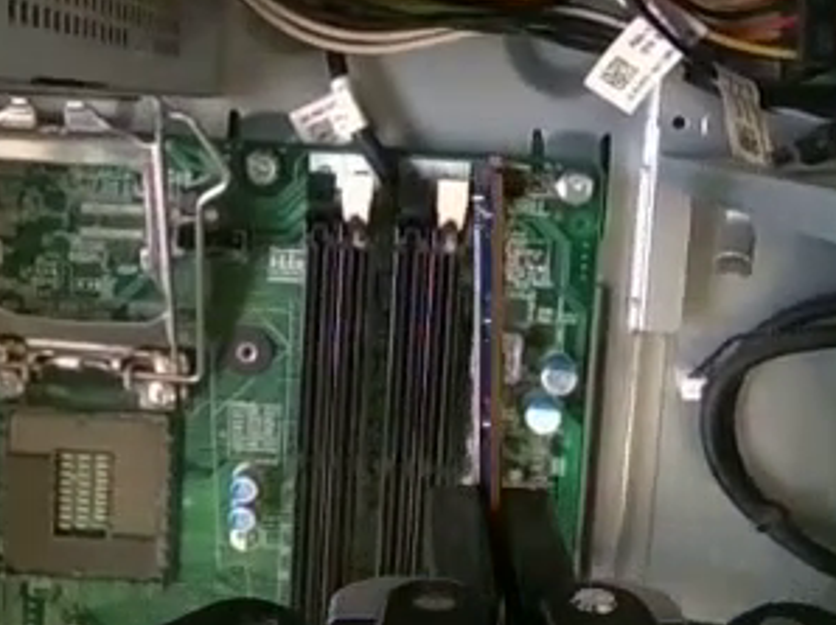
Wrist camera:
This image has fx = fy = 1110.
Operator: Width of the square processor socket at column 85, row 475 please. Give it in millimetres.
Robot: 41 mm
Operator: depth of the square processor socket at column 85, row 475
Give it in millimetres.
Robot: 264 mm
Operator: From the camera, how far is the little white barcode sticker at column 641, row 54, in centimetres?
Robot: 22.9 cm
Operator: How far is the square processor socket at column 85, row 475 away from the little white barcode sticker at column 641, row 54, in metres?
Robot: 0.161 m
